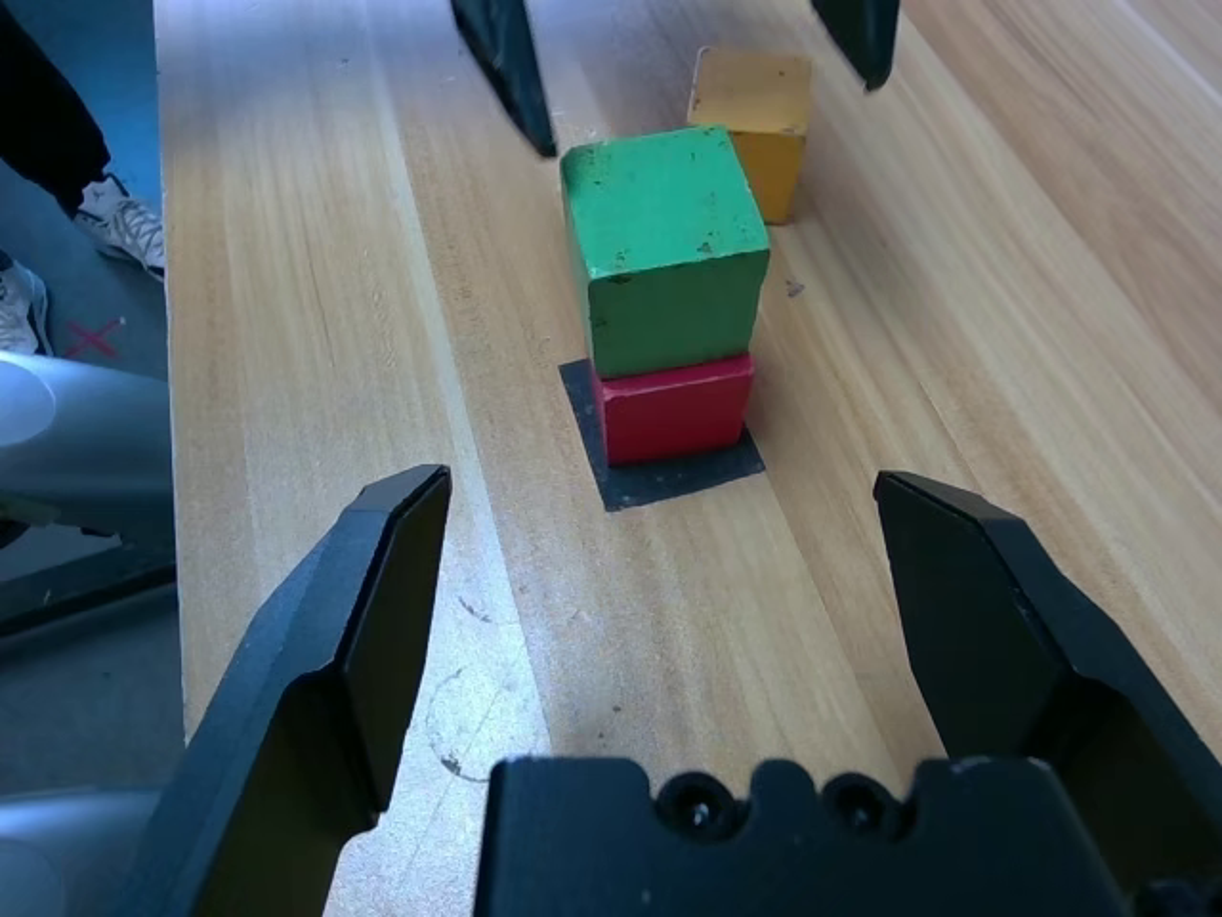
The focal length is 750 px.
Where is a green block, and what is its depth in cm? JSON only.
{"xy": [669, 237], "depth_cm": 16.7}
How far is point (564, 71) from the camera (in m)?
0.311
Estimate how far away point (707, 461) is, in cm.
22.8
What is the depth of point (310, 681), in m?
0.078
